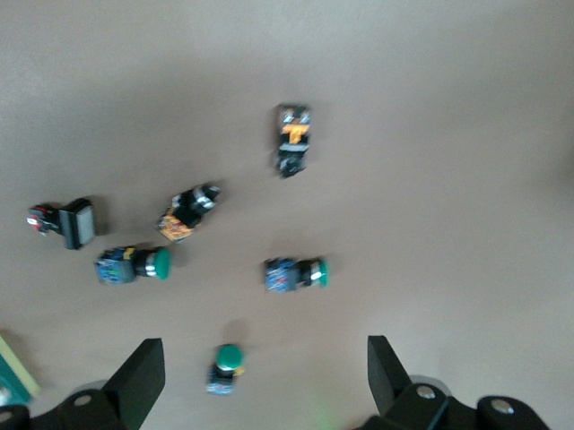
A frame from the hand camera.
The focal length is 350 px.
The spot at pixel (x=356, y=154) or the spot at pixel (x=108, y=317): which one is farther away from the camera?
spot at pixel (x=108, y=317)
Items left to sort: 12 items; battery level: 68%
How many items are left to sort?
12 items
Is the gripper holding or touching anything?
No, the gripper is not holding anything.
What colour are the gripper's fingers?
The gripper's fingers are black.
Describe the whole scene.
Several small, mostly dark objects with coloured parts are scattered on a plain greyish surface. Some of them have rounded green ends, and part of a green and pale yellow object shows at the lower left. Two gripper fingers reach in from the bottom of the view.
